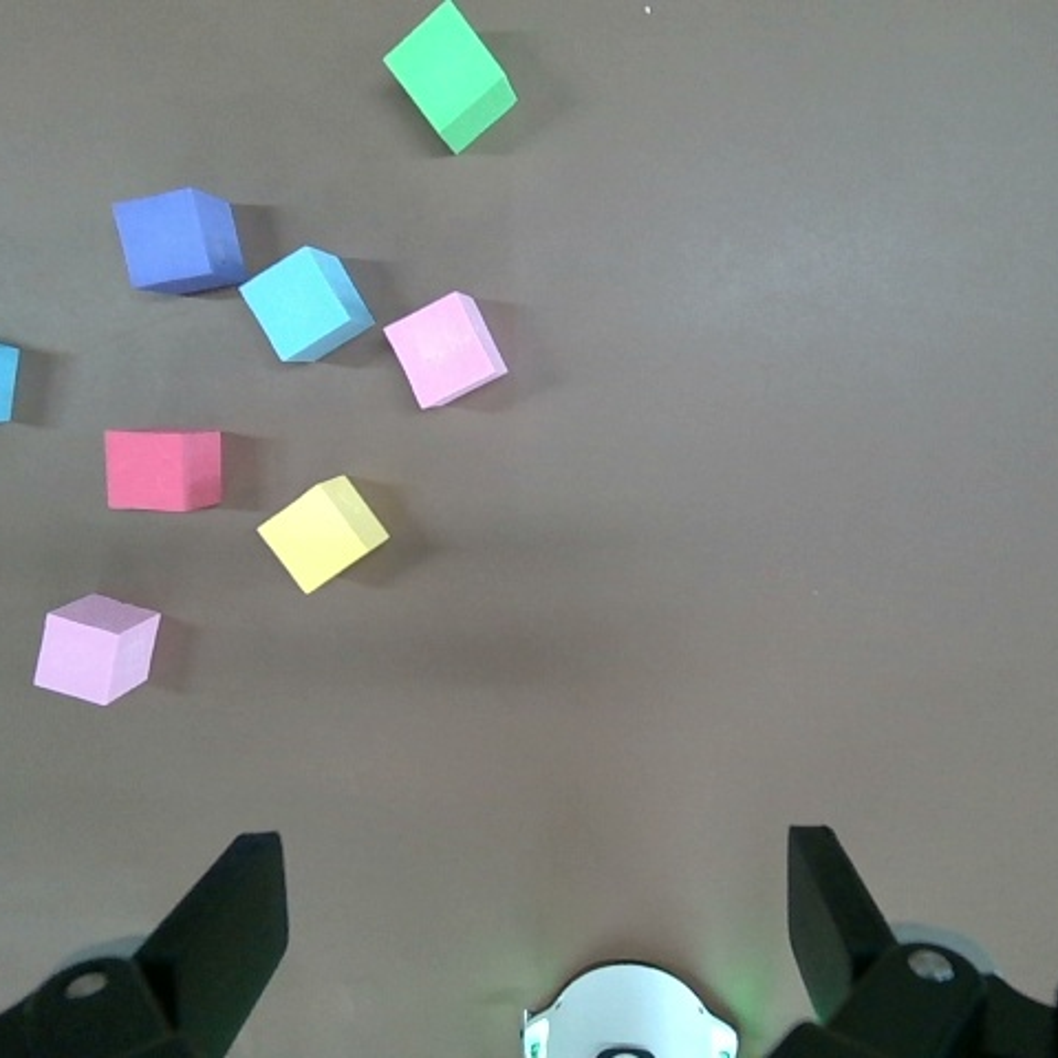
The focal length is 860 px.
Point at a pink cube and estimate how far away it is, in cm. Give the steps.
Location: (95, 649)
Endpoints: (85, 699), (107, 598)
Apparent size = √((107 − 85)² + (699 − 598)²) = 103 px
Real size ≈ 8.3 cm
Distance from the camera = focal length × real size / apparent size = 860 × 8.3 / 103 = 69.3 cm
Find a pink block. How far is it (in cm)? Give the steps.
Location: (448, 353)
Endpoints: (423, 306), (466, 391)
Apparent size = √((466 − 423)² + (391 − 306)²) = 95 px
Real size ≈ 6.6 cm
Distance from the camera = focal length × real size / apparent size = 860 × 6.6 / 95 = 59.7 cm
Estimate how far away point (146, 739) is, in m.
0.74
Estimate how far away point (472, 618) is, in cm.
70.4
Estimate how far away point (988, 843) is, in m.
0.71
